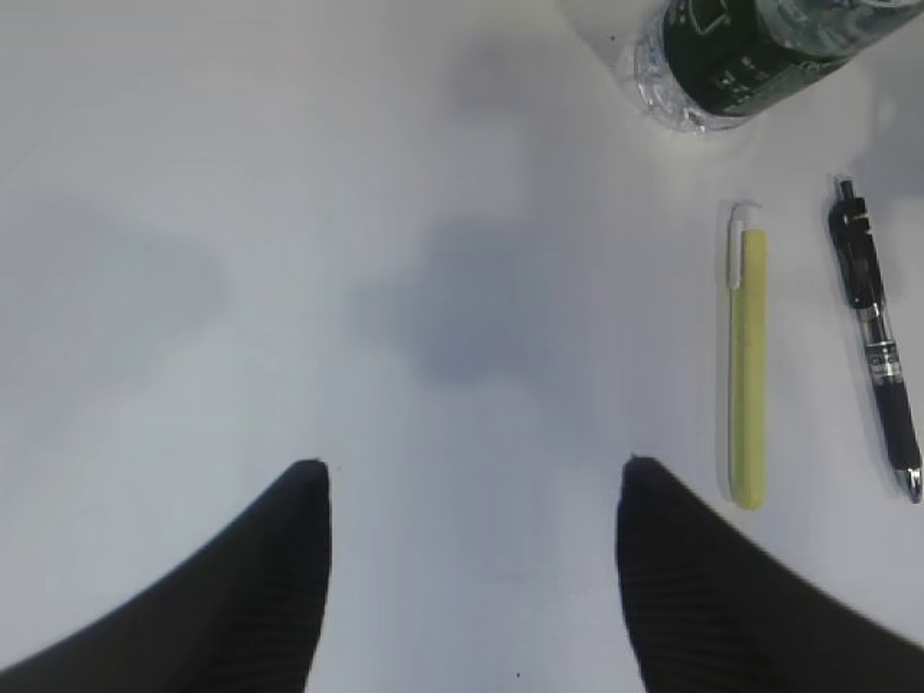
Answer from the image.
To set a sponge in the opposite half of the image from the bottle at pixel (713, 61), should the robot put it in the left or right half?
left
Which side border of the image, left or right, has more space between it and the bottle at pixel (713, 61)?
left
